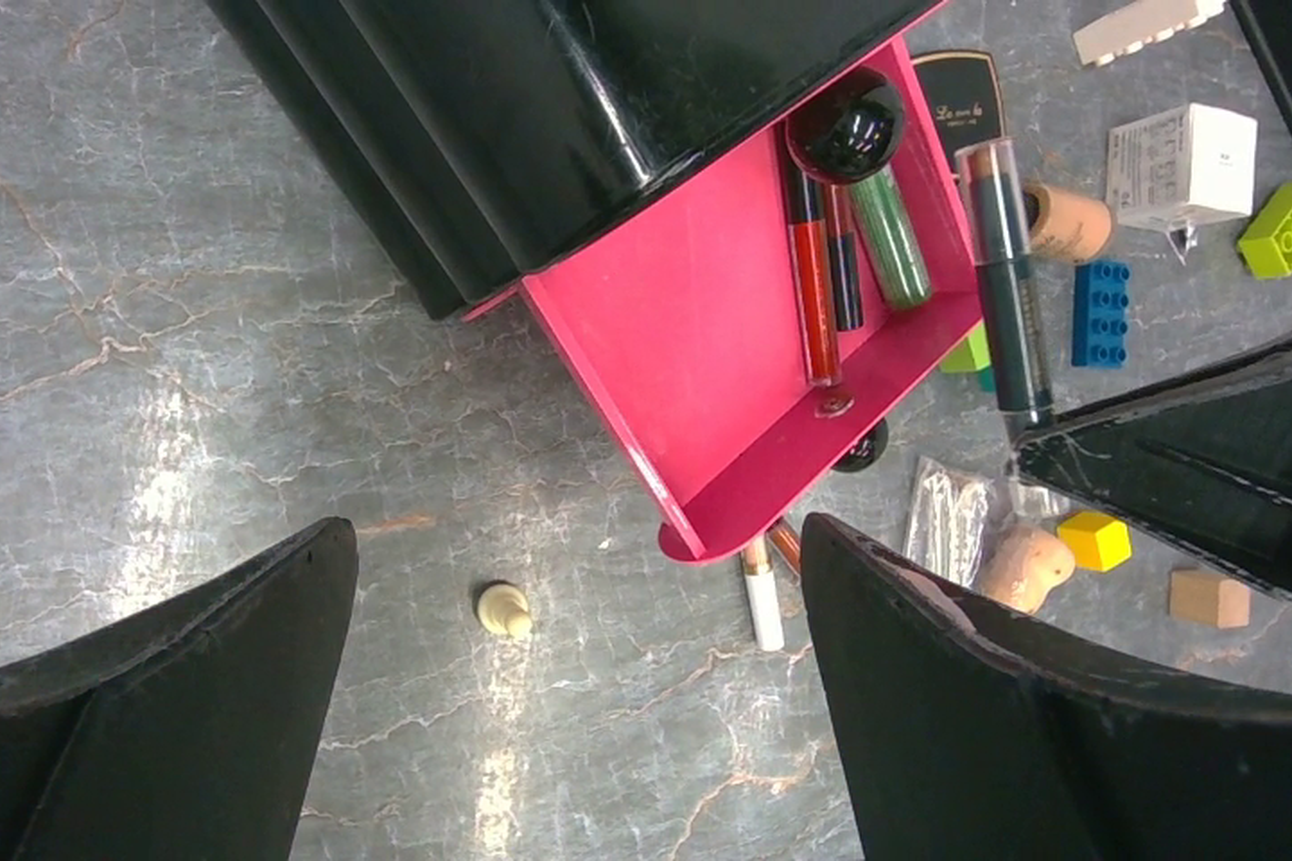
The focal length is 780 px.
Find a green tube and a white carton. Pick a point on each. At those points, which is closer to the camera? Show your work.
Green tube: at (881, 214), depth ≈ 30.3 cm
White carton: at (1178, 153), depth ≈ 42.8 cm
Compare the depths: 30.3 < 42.8
Closer: green tube
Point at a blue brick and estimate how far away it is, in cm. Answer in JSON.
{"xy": [1102, 277], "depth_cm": 44.9}
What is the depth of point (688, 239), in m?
0.28
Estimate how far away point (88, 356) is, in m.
0.28
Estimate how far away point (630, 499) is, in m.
0.36
